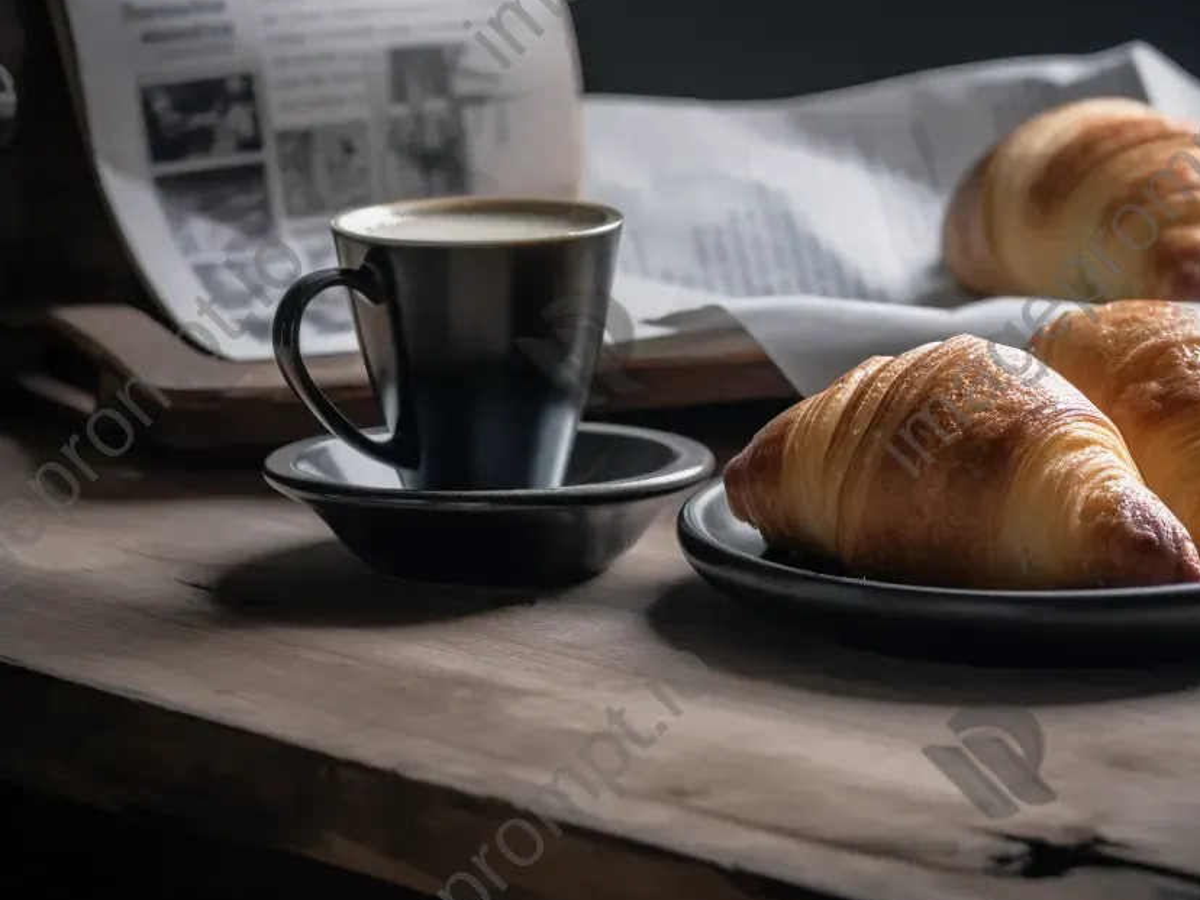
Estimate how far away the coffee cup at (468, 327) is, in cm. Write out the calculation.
Opposite edges: (272, 344), (603, 344)
Actual span ≈ 9.2 cm
Span in pixels = 603 − 272 = 331 px
Focal length ≈ 4520 px
Depth = focal length × actual span / span in pixels = 4520 × 9.2 / 331 = 125.6 cm
